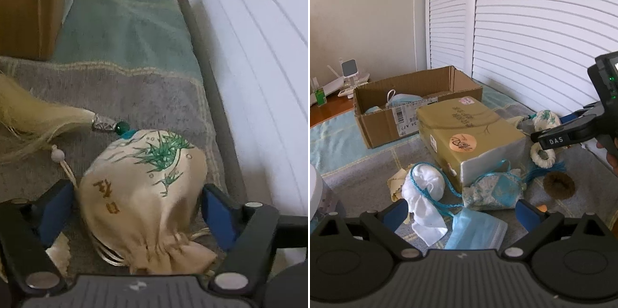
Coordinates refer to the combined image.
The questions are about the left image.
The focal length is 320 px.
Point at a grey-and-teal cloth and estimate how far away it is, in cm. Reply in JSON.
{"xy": [132, 26], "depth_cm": 28.9}
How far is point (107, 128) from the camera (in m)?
0.18
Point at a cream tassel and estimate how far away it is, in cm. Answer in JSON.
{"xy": [37, 114], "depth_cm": 18.1}
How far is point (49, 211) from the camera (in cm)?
10.2
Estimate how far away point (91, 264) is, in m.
0.14
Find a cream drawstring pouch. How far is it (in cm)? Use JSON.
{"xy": [145, 198], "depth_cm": 12.9}
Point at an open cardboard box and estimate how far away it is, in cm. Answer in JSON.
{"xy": [29, 9], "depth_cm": 20.0}
